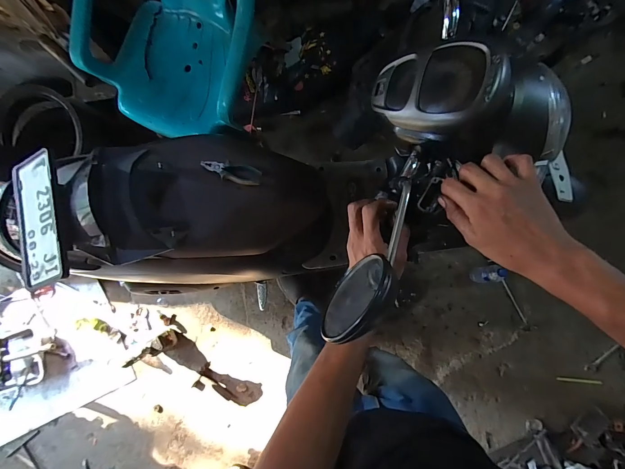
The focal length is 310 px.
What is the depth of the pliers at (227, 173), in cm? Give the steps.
Edges: (200, 165), (261, 177)
True span across the view ≈ 15.1 cm
Span in pixels = sqrt((261 - 200)^2 + (177 - 165)^2) = 62 px
Distance = focal length * true span / span in pixels = 310 * 15.1 / 62 = 75.5 cm
